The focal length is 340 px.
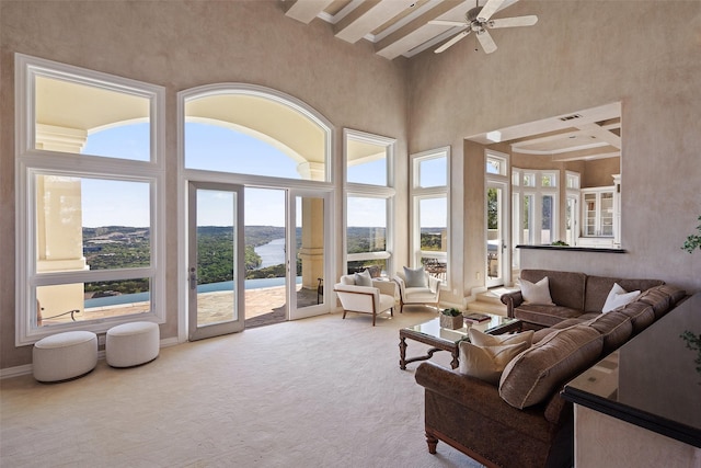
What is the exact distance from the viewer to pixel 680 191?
13.2 feet

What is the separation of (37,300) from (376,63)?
636cm

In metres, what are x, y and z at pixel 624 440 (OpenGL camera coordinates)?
(1.03, -0.78, -1.28)

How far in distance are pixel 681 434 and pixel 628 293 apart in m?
3.52

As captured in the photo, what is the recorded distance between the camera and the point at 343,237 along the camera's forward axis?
6.11 m

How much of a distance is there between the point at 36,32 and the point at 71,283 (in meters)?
2.69

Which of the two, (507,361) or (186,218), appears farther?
(186,218)

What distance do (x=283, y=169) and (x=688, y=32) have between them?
5412mm

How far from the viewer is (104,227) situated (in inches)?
161

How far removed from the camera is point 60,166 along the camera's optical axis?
3.73 meters

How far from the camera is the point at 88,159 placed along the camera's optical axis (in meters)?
3.88

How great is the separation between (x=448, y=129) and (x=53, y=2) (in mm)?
5764

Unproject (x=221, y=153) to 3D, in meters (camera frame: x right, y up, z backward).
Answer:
(-1.89, 1.17, -5.00)

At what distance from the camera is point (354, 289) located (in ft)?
17.4

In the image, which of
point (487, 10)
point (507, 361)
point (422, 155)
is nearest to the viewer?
point (507, 361)

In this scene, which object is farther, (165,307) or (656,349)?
(165,307)

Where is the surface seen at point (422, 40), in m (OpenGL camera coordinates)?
(1.33, 3.60, -6.32)

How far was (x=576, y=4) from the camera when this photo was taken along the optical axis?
4.76m

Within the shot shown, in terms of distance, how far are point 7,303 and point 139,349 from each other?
4.46 ft

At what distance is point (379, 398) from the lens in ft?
9.84

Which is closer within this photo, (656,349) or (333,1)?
(656,349)

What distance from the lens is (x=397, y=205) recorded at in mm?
6930

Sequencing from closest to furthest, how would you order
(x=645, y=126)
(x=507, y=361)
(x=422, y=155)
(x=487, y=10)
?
(x=507, y=361) < (x=487, y=10) < (x=645, y=126) < (x=422, y=155)
